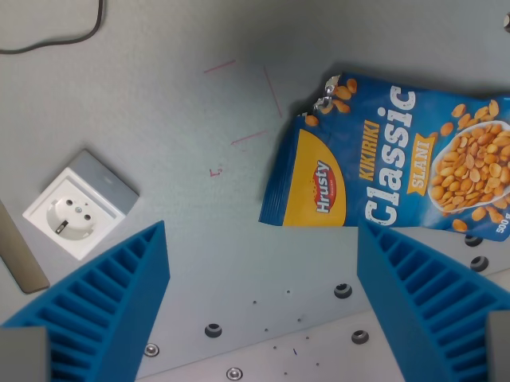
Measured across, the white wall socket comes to 7.5 cm.
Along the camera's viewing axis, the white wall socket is 40.4 cm out.
